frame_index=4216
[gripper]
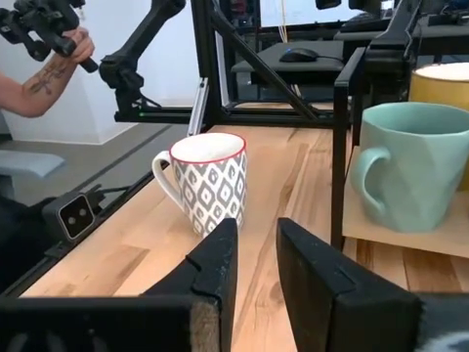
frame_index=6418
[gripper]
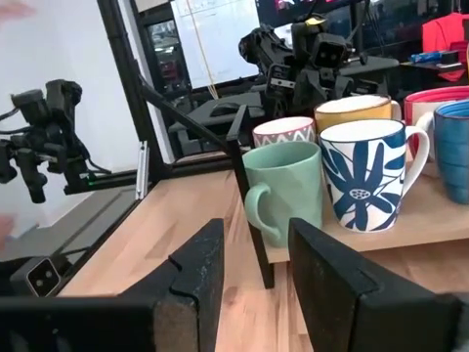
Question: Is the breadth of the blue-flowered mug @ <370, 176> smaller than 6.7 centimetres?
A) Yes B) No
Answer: B

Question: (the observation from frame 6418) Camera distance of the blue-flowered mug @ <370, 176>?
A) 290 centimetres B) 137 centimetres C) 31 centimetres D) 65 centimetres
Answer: C

